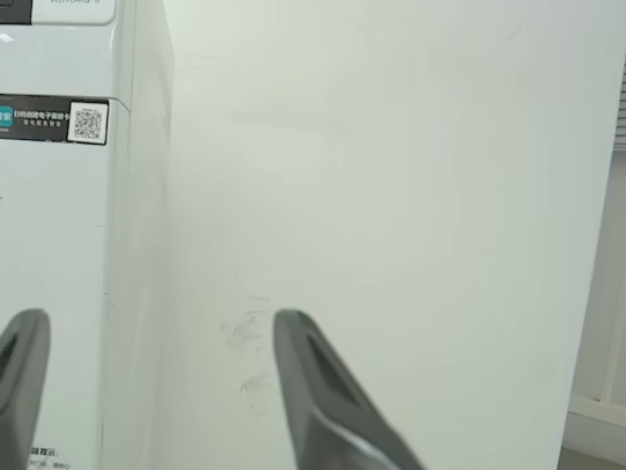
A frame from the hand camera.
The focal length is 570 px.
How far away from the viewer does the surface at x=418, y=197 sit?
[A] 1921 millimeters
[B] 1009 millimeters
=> B
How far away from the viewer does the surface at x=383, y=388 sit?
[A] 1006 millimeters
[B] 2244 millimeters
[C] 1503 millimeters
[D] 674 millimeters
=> A
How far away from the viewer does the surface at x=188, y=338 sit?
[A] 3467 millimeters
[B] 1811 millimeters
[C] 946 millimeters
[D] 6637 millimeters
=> C
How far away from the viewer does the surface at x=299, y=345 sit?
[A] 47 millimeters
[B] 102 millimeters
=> B
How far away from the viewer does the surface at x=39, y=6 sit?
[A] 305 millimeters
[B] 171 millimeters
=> A
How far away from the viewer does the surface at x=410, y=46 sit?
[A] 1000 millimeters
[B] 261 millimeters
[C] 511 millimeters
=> A
